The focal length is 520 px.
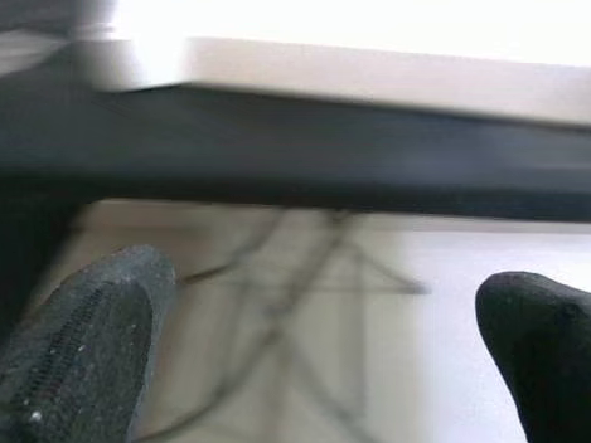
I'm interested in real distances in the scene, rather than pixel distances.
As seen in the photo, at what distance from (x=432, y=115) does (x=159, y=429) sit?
780mm

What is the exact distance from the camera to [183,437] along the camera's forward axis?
881 millimetres

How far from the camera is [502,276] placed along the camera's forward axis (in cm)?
9.9

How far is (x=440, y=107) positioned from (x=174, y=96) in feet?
0.563

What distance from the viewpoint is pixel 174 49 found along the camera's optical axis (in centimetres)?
32.9

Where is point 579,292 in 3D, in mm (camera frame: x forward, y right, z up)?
(82, 45, -11)

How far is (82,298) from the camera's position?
0.240 feet

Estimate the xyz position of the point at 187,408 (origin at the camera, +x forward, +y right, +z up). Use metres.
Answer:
(0.918, -0.191, -0.329)

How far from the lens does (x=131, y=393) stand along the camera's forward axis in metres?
0.081

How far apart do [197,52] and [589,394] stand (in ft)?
1.009

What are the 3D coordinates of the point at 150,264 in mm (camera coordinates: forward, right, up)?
(89, -25, -7)

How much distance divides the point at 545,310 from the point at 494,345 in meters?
0.018

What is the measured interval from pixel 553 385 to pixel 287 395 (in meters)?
0.913

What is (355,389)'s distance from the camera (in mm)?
953

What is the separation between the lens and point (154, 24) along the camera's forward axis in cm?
32.4

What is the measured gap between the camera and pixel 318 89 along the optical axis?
32.0cm

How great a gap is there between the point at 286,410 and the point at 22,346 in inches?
35.95

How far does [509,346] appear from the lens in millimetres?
92
